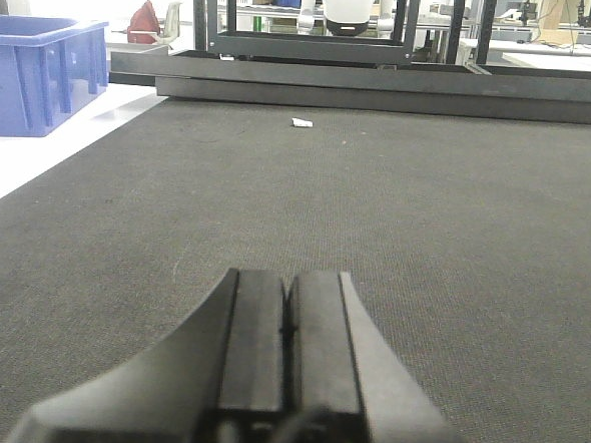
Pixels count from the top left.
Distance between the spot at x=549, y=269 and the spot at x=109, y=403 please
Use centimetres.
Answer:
around 43.6 centimetres
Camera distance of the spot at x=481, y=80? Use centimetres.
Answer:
around 90.2 centimetres
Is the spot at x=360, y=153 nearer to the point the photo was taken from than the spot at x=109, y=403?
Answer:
no
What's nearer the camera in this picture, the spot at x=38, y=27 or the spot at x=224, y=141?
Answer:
the spot at x=224, y=141
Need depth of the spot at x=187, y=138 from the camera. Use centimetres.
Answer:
around 73.4 centimetres
